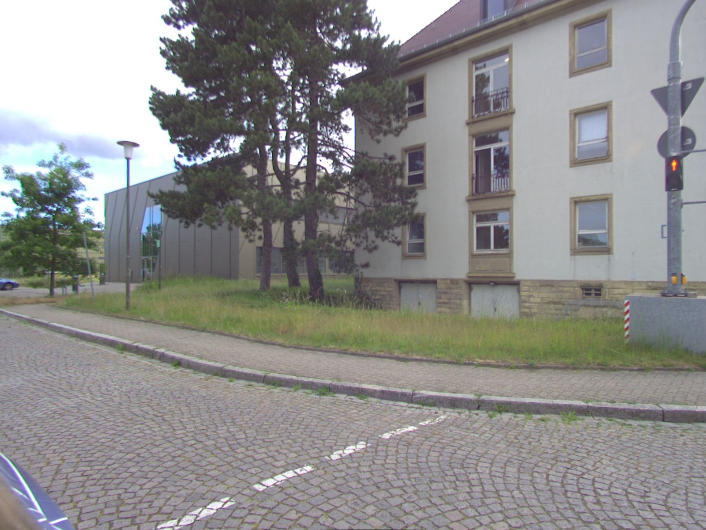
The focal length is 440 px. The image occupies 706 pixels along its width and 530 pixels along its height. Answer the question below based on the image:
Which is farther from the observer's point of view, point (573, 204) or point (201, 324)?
point (573, 204)

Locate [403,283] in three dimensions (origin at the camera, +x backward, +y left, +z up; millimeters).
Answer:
(-23322, -2756, -937)

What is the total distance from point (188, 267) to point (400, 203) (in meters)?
24.9

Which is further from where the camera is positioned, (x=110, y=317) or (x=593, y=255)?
(x=593, y=255)

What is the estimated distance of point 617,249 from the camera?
16085mm

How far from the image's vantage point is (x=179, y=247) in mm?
39833

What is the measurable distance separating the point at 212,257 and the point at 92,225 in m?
12.1

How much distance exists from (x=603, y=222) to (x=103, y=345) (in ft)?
63.0

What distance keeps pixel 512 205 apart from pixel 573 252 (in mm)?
3249

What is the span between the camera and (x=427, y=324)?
904 cm

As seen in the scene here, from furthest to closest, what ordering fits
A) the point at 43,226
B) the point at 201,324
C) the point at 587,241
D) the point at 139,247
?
the point at 139,247, the point at 43,226, the point at 587,241, the point at 201,324

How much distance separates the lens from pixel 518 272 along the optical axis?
61.2 ft

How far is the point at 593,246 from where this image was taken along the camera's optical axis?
662 inches

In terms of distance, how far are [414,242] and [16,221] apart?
18404mm

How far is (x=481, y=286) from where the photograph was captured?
66.4ft

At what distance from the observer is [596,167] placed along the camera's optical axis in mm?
16602

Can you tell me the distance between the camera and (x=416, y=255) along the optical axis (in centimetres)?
2248

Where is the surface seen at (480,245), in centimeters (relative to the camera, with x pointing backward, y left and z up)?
(-2184, -643, 95)

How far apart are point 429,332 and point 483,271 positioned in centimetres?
1270

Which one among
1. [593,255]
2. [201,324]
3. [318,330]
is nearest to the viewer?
[318,330]

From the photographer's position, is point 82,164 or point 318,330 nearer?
point 318,330

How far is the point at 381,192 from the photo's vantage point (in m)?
17.3

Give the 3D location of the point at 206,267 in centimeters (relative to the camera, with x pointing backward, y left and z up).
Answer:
(-3662, 1191, -18)
